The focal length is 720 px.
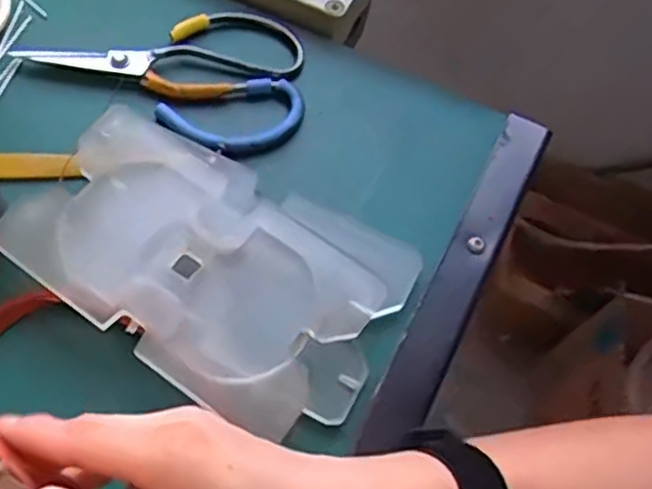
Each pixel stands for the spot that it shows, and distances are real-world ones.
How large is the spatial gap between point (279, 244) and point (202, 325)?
62mm

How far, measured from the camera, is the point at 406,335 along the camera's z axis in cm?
40.9

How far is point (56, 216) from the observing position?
15.37 inches

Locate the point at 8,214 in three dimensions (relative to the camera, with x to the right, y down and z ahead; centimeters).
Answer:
(-17.8, -1.7, 38.4)

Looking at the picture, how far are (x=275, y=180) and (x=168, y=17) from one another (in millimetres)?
180

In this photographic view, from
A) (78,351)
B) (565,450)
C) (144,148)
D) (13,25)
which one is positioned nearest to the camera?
(565,450)

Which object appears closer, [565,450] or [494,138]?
[565,450]

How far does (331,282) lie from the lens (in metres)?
0.393

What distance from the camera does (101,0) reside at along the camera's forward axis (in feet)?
1.768

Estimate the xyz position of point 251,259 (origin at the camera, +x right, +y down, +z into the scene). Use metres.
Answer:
(-0.042, 0.009, 0.398)

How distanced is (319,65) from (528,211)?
1.073 metres

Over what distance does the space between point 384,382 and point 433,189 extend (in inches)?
5.05

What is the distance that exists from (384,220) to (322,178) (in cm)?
4.5

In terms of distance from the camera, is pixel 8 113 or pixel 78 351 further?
pixel 8 113

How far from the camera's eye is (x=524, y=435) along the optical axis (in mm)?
331

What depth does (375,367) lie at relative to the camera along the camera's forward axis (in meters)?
0.395

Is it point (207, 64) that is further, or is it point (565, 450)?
point (207, 64)

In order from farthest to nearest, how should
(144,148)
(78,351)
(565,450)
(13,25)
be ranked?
(13,25) → (144,148) → (78,351) → (565,450)

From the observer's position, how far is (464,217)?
453mm

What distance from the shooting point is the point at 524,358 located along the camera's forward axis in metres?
1.303

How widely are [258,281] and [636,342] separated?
762 mm

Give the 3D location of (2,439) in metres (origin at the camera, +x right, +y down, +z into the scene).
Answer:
(-0.120, 0.073, 0.251)

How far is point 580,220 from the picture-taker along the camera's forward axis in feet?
4.980
